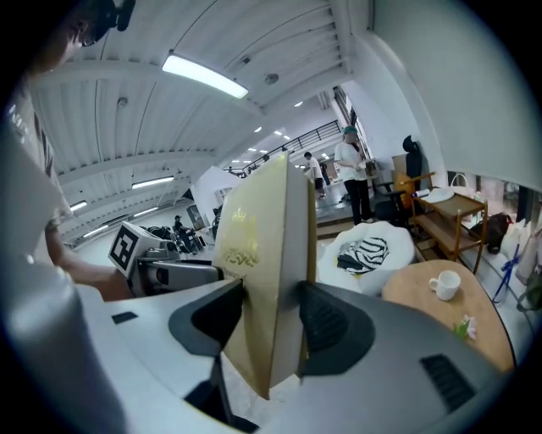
depth at the book at (x=266, y=271):
0.1 m
deeper object, the spot at pixel (x=229, y=146) vs the spot at pixel (x=356, y=188):
the spot at pixel (x=229, y=146)
true distance the spot at pixel (x=229, y=146) to the spot at pixel (x=300, y=250):
3.8 m
the spot at pixel (x=332, y=225) depth (from camera):
2.2 m
the spot at pixel (x=334, y=219) z distance from camera:
2.3 m
the spot at pixel (x=300, y=250) or the spot at pixel (x=373, y=199) in front:
the spot at pixel (x=300, y=250)
